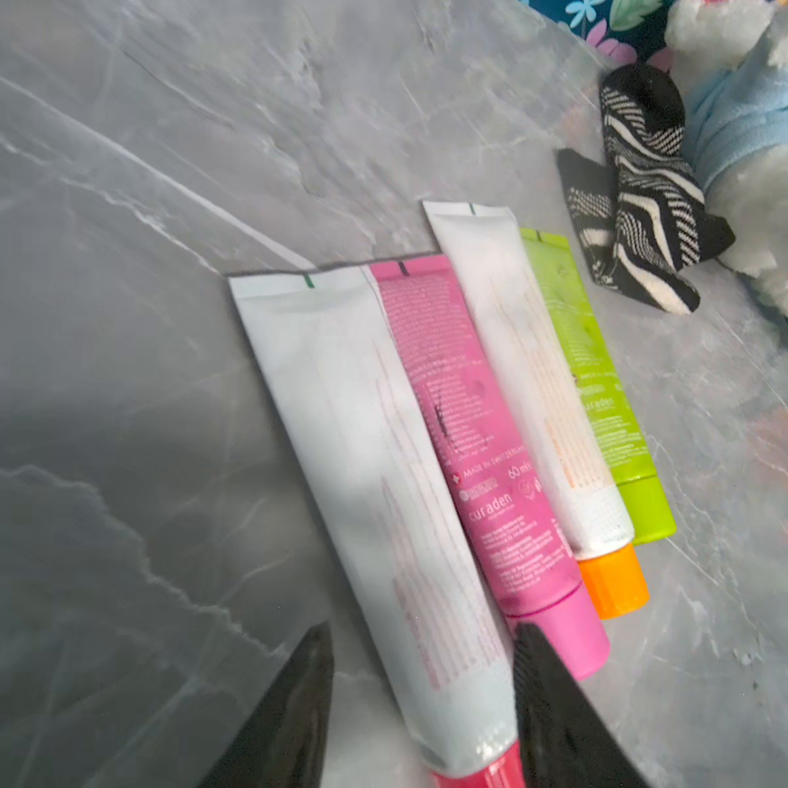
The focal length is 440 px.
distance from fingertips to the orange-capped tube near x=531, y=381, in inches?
4.0 inches
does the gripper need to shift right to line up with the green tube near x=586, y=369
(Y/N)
Y
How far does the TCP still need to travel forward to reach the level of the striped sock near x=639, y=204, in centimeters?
23.2 centimeters
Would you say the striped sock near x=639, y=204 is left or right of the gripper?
Right
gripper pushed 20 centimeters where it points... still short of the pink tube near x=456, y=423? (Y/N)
N
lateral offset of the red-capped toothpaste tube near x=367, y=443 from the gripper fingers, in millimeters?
20 millimeters left
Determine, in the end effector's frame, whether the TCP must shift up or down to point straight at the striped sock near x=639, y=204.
Up
